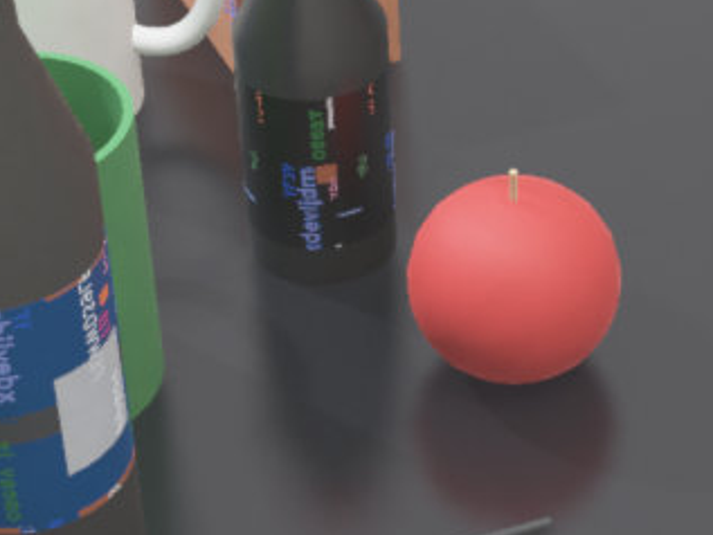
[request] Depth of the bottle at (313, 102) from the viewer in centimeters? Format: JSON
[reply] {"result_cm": 72.6}
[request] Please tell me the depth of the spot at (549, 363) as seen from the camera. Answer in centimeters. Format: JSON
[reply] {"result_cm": 69.9}
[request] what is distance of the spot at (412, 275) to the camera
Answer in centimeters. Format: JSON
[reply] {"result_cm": 70.9}
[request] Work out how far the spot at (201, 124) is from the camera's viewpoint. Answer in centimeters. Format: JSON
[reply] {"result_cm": 85.1}
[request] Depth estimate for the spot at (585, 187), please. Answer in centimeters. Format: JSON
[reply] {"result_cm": 80.8}
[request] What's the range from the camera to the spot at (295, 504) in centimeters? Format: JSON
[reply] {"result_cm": 68.5}
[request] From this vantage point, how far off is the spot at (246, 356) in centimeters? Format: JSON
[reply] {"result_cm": 74.2}
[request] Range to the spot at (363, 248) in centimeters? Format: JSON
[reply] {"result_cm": 76.6}
